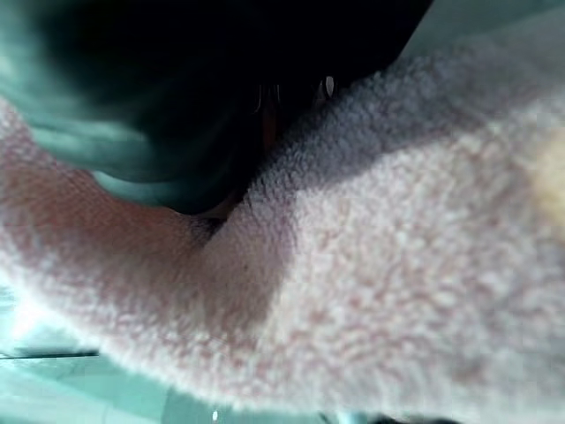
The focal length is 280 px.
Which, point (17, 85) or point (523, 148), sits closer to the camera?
point (17, 85)

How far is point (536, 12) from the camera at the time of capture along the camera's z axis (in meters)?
0.086

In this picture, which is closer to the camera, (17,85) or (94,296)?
(17,85)

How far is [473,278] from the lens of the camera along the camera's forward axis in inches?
2.89

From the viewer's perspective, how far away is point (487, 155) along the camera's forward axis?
81mm

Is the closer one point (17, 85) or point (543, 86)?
point (17, 85)

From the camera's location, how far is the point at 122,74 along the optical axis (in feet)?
0.192

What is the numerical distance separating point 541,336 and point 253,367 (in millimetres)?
73

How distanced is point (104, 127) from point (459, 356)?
102mm

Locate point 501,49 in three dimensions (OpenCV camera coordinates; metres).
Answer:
(0.074, -0.056, 0.087)

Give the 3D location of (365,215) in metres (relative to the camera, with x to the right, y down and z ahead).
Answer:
(0.031, -0.003, 0.089)

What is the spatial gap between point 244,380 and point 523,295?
0.077 m

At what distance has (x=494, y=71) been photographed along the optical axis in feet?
0.289

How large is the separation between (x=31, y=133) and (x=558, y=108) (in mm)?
146

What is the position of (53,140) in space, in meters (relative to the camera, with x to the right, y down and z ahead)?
(-0.056, -0.022, 0.072)

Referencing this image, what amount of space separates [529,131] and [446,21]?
5.9cm

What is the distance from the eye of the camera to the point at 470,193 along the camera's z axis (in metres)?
0.080

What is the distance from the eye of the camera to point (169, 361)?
0.083 metres

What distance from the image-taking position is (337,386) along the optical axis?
76 millimetres

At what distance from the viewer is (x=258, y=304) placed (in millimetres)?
90
